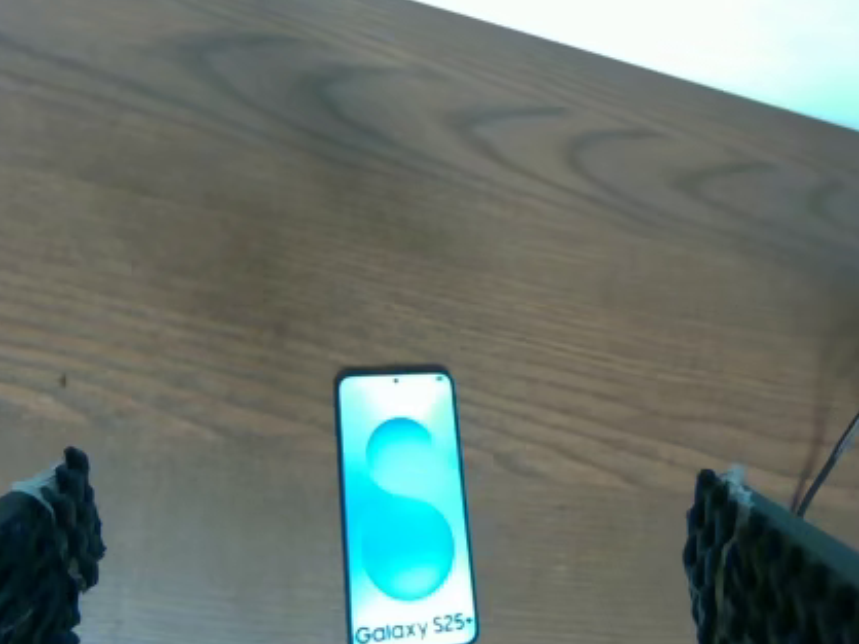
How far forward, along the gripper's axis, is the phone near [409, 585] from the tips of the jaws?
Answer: approximately 193 mm
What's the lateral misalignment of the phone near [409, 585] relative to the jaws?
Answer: right by 6 mm
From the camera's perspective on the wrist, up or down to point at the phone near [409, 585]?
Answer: down
